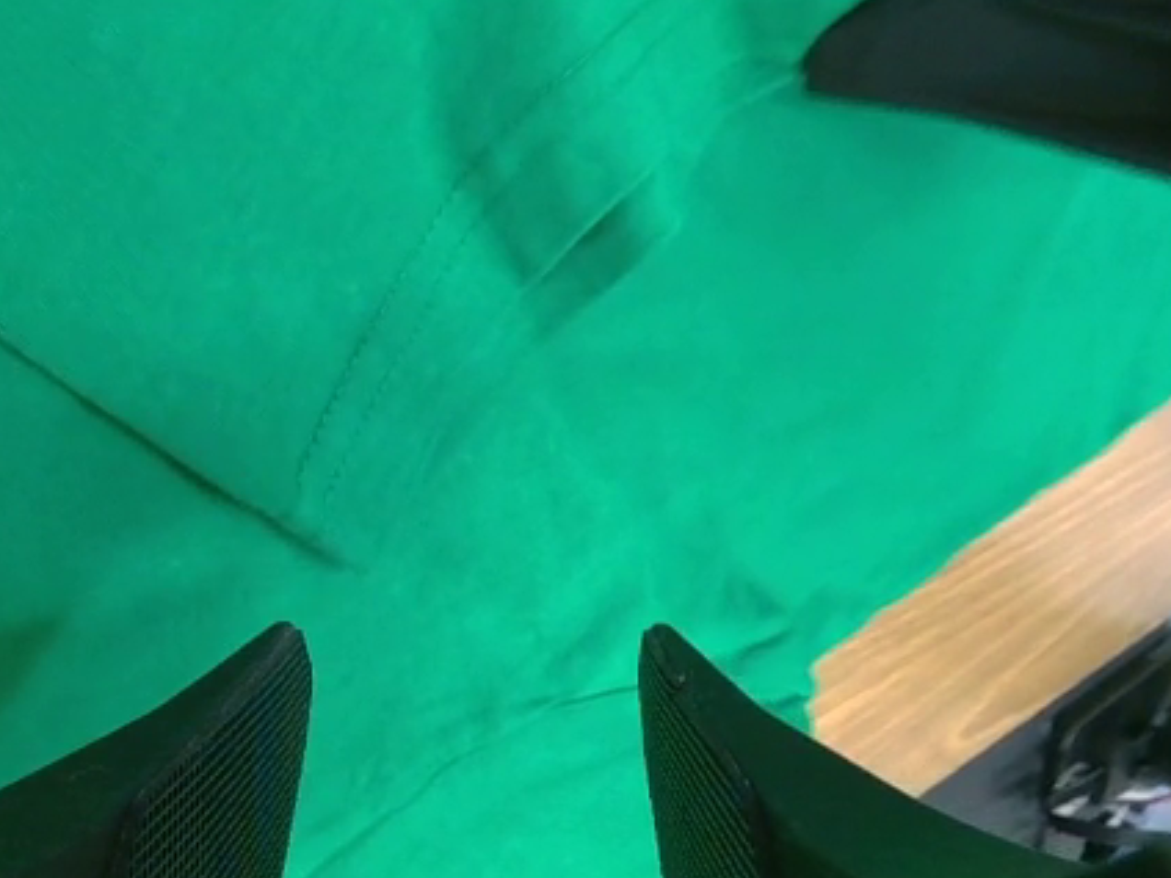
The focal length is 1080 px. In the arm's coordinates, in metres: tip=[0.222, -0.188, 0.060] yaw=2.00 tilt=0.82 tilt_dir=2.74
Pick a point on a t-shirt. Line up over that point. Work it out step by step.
T-shirt: pixel (169, 244)
Where the gripper would land: (308, 532)
Gap right in the picture ≈ -0.019 m
Gap up in the picture ≈ 0.049 m
Picture right, in the arm's axes = (cos(yaw), sin(yaw)) = (cos(2.00), sin(2.00)) = (-0.416, 0.909)
Picture up, in the arm's axes = (-sin(yaw), cos(yaw)) = (-0.909, -0.416)
Move = gap right × picture right + gap up × picture up = -0.019 × (-0.416, 0.909) + 0.049 × (-0.909, -0.416) = (-0.037, -0.038) m
Goal = tip + move = (0.222, -0.188) + (-0.037, -0.038) = (0.185, -0.226) m
Length of the move = √((-0.037)² + (-0.038)²) = 0.053 m
Already lined up (within 0.02 m)? 0.053 ≥ 0.02, so no
